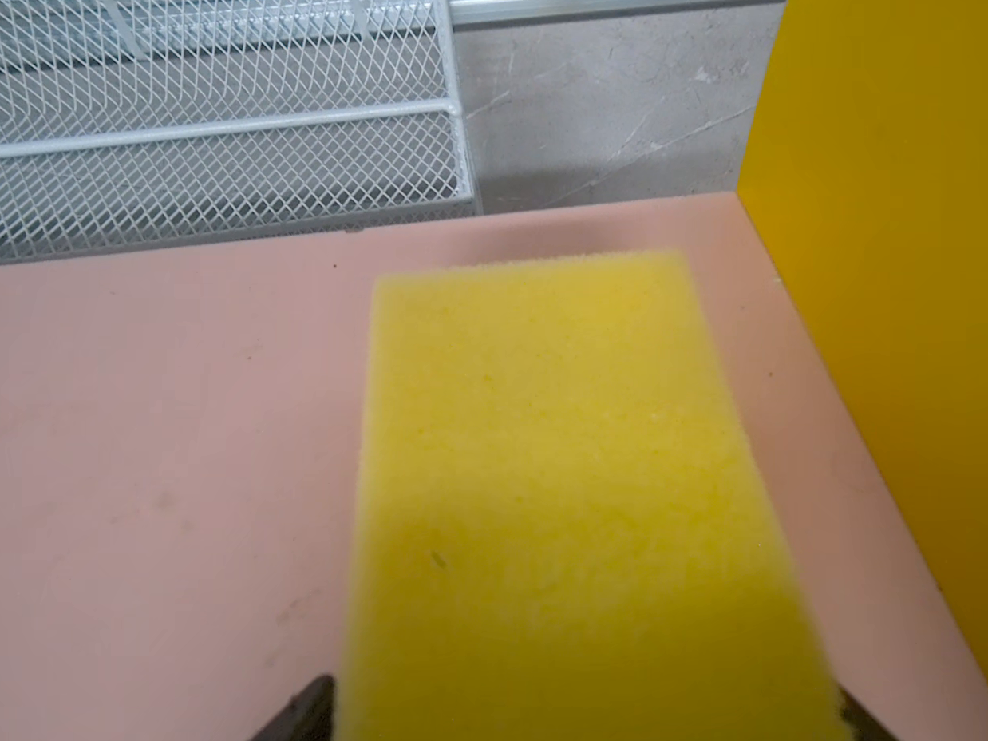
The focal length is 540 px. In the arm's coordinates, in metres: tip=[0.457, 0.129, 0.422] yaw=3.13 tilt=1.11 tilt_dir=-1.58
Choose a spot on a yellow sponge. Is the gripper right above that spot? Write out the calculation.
Yellow sponge: at (571, 537)
Spot straight below the gripper: (568, 706)
Gap right in the image ≈ 0.000 m
Gap up in the image ≈ 0.019 m
Image right, in the arm's axes = (cos(yaw), sin(yaw)) = (cos(3.13), sin(3.13)) = (-1.000, 0.012)
Image up, in the arm's axes = (-sin(yaw), cos(yaw)) = (-0.012, -1.000)
Move = gap right × image right + gap up × image up = 0.000 × (-1.000, 0.012) + 0.019 × (-0.012, -1.000) = (0.000, -0.019) m
New position = tip + move = (0.457, 0.129) + (0.000, -0.019) = (0.457, 0.110) m
Length of the move = √(0.000² + (-0.019)²) = 0.019 m
Lined up (within 0.02 m)? 0.019 < 0.02, so yes
